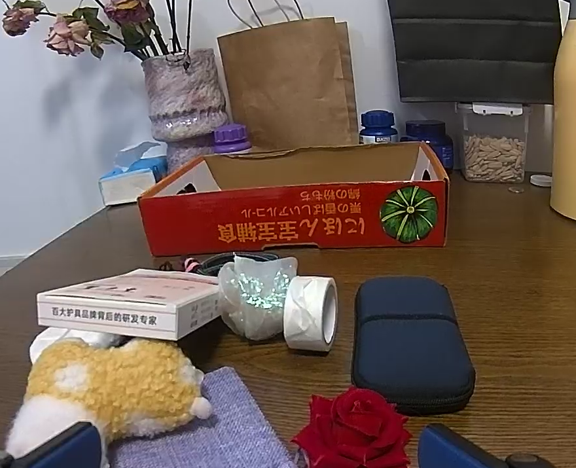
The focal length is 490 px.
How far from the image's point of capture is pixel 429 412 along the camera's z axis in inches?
10.17

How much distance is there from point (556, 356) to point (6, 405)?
0.407m

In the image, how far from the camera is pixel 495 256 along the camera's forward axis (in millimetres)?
462

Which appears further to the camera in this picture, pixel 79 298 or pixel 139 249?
pixel 139 249

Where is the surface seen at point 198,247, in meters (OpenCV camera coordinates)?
(-0.100, 0.014, 0.536)

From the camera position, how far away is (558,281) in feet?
1.304

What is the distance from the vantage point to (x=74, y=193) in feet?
3.427

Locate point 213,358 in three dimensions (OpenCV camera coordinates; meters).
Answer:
(-0.054, 0.090, 0.341)

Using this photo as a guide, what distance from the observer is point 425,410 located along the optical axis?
256mm

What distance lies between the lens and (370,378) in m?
0.264

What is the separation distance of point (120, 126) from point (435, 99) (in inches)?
24.67

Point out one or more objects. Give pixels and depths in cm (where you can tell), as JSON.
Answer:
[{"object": "yellow-and-white plush toy", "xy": [110, 387], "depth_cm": 24.0}, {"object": "white tape roll", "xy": [313, 313], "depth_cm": 31.0}, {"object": "clear glittery plastic cup", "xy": [257, 298]}, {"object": "flat white box", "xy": [129, 302], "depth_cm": 26.9}]

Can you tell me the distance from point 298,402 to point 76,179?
0.917 m

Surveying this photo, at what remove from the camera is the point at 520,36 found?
618 mm

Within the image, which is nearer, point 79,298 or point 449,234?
point 79,298

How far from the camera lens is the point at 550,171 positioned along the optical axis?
0.775m

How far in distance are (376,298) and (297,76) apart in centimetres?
52.2

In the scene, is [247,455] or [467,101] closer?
[247,455]
